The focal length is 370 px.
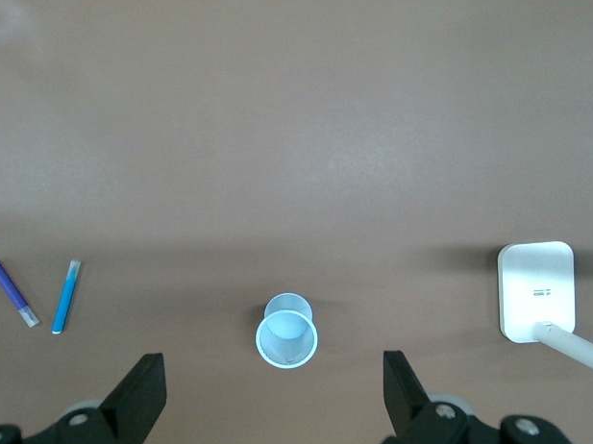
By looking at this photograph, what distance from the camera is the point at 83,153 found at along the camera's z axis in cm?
62.4

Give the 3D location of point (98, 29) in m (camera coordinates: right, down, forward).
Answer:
(-0.324, -0.315, 0.606)

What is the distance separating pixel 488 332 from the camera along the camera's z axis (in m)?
0.636

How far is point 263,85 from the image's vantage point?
1.998 feet

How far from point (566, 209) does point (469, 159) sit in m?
0.187

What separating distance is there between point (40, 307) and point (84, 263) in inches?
4.40

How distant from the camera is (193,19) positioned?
602 millimetres

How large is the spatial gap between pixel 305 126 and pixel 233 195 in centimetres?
16.6

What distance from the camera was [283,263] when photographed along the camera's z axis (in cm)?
63.3

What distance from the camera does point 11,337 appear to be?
653 millimetres

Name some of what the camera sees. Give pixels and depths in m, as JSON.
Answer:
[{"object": "blue marker", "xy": [67, 295], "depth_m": 0.633}, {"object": "pale blue cup", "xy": [288, 330], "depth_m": 0.620}]

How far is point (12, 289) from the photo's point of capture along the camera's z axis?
637 millimetres

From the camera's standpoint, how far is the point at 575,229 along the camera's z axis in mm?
619

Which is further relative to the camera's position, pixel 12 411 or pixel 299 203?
pixel 12 411

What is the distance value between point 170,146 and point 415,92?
41.4cm

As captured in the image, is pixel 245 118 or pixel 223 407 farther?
pixel 223 407

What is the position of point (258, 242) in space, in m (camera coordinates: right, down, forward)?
(-0.065, 0.035, 0.631)
